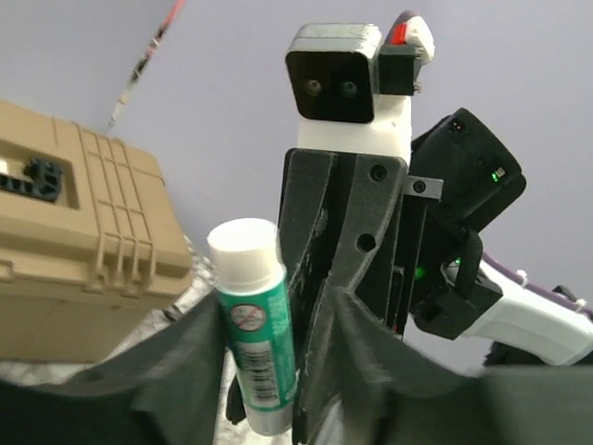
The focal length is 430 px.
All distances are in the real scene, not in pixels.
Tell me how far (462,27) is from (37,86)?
71.1 cm

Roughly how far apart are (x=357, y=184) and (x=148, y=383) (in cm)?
14.1

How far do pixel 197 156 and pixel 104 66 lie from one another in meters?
0.240

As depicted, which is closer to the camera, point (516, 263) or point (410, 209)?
point (410, 209)

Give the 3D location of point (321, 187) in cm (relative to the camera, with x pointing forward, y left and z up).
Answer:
(19.8, -1.2, 1.6)

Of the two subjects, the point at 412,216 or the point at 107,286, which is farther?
the point at 107,286

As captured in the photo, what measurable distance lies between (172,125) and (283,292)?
0.860 meters

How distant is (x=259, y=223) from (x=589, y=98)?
27.92 inches

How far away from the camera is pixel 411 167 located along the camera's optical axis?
0.936 feet

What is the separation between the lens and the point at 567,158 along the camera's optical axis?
2.184 feet

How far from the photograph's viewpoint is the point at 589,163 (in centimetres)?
65.7

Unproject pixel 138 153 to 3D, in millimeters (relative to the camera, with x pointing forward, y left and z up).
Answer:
(566, 206, 89)

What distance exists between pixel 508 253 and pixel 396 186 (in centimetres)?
62.8

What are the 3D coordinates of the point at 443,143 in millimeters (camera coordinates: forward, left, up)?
(277, -94, 51)

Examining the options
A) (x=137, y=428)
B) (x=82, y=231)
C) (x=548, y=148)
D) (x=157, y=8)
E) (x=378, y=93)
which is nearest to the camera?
(x=137, y=428)

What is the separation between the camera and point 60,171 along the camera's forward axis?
1.449 ft

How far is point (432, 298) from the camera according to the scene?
300mm

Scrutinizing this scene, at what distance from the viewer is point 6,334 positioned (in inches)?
17.31

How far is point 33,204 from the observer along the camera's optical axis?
1.245 feet

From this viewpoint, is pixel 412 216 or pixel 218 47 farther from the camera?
pixel 218 47

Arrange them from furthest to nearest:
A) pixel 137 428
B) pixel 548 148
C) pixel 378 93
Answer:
pixel 548 148
pixel 378 93
pixel 137 428

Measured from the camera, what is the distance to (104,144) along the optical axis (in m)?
0.529

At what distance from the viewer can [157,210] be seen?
499 mm
